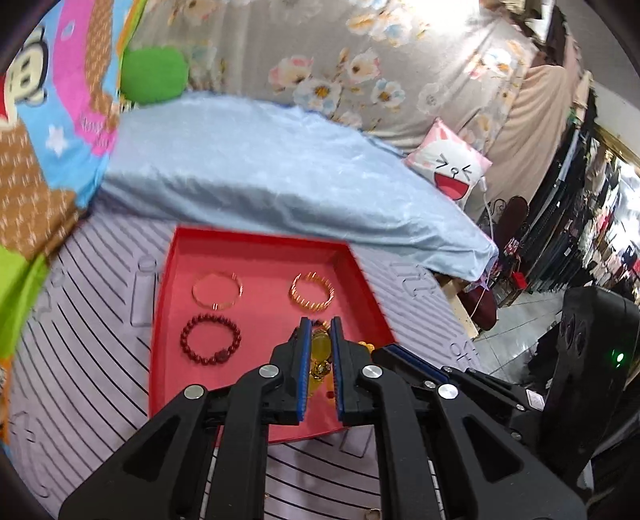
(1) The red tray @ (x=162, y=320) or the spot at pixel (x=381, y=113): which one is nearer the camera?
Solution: The red tray @ (x=162, y=320), I think.
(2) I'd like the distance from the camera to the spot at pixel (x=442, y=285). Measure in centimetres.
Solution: Depth: 70.0cm.
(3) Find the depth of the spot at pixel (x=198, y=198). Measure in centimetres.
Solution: Roughly 39.3cm from the viewpoint.
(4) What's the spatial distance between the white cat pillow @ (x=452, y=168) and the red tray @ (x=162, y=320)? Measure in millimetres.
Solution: That's roughly 1221mm.
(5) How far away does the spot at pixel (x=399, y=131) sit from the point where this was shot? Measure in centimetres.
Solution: I'd estimate 113.1cm.
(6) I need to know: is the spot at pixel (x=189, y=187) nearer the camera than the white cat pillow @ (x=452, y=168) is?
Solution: yes
